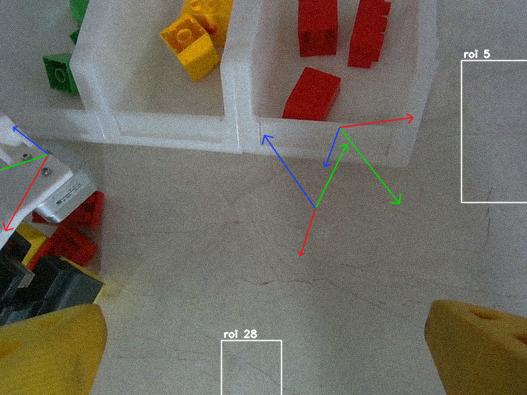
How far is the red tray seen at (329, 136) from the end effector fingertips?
0.161 metres.
